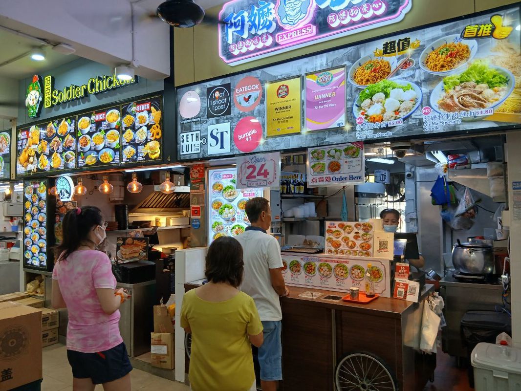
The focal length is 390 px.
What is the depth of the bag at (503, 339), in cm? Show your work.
Endpoints: (495, 340), (511, 340)
Physical span: about 10.8 cm
Apparent span = 511 - 495 = 16 px
Depth = focal length * physical span / apparent span = 390 * 10.8 / 16 = 263.2 cm
